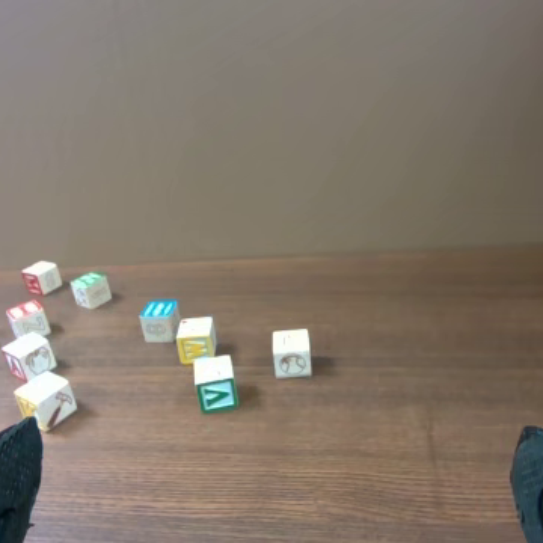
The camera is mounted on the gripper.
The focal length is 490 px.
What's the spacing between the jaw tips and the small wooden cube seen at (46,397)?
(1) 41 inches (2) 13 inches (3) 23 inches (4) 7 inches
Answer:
2
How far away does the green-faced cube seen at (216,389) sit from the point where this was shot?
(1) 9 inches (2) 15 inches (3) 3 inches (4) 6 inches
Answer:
2
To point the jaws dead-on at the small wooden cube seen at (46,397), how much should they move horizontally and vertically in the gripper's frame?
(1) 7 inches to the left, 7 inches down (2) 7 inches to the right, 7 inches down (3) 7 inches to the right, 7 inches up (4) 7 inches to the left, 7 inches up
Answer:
1
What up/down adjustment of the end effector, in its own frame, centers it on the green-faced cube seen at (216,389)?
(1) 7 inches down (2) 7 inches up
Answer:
1
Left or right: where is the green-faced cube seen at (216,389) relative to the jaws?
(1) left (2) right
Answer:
1
